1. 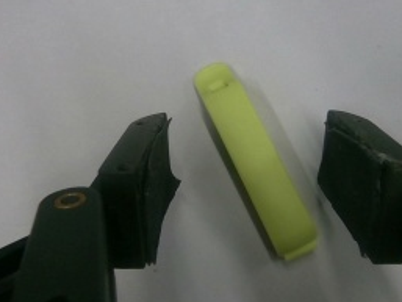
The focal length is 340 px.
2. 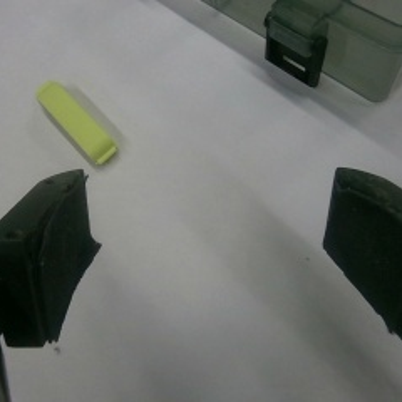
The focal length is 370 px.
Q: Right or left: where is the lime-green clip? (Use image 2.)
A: Left.
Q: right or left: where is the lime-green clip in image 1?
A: Right.
